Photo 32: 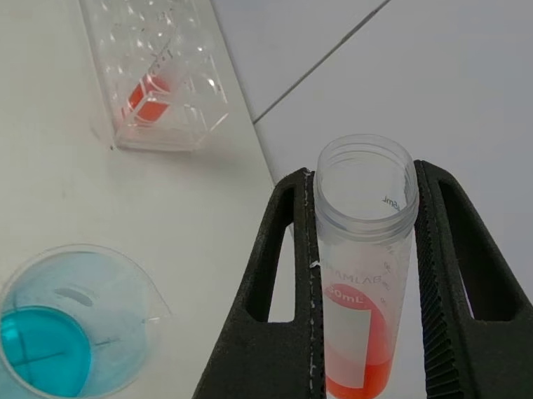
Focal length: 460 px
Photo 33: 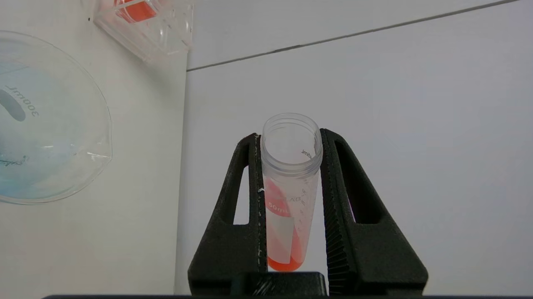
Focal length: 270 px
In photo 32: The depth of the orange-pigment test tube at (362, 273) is 119 millimeters.
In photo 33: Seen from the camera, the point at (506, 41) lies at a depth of 330 millimeters.
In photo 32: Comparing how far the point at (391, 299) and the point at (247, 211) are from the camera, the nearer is the point at (391, 299).
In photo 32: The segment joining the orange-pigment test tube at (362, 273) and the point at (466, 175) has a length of 285 millimeters.
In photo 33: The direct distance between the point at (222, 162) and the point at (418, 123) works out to 269 millimeters.
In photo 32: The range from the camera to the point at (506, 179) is 338 millimeters.
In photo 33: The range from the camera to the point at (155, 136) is 362 millimeters.
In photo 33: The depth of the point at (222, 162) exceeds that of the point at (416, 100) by 59 millimeters.
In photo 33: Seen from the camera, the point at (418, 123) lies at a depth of 337 millimeters.
